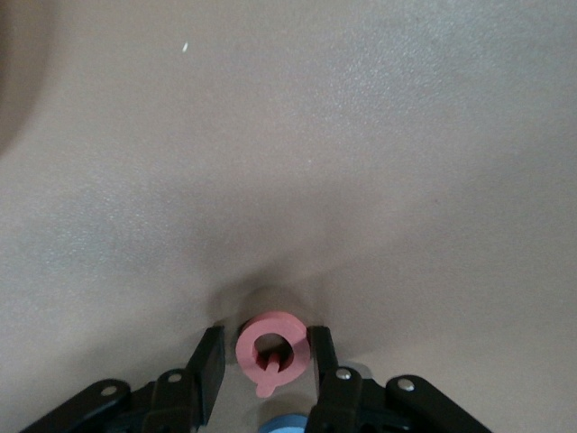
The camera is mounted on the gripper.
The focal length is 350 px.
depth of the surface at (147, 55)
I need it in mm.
138 millimeters
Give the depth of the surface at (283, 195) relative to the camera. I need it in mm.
147 millimeters
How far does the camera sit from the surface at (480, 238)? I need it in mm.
149 millimeters
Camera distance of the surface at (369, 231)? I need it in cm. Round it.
15 centimeters
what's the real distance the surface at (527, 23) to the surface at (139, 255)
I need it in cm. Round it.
18 centimeters
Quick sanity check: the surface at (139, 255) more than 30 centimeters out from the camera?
No
